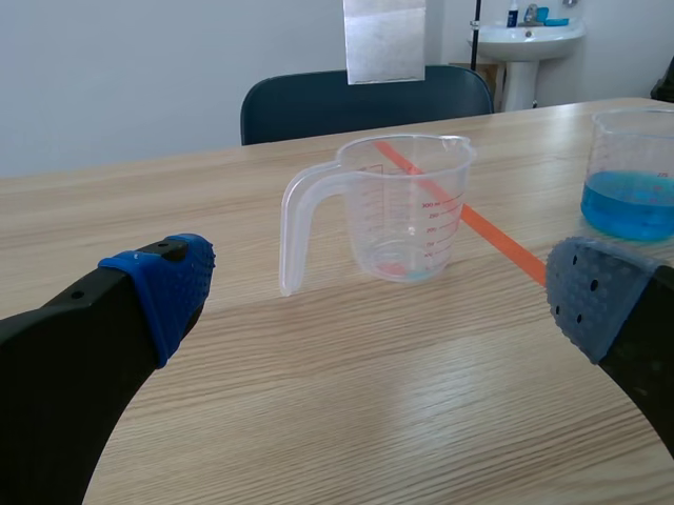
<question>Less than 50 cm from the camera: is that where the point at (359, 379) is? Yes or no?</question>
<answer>yes</answer>
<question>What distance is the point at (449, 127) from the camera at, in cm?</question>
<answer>Close to 64.4 cm.</answer>
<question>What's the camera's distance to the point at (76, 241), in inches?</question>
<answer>It's roughly 15.1 in from the lens.</answer>
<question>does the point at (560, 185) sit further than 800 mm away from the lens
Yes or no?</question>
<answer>no</answer>
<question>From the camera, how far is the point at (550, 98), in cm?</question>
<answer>Estimated at 229.1 cm.</answer>
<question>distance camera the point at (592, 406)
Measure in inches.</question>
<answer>It's about 7.9 in away.</answer>
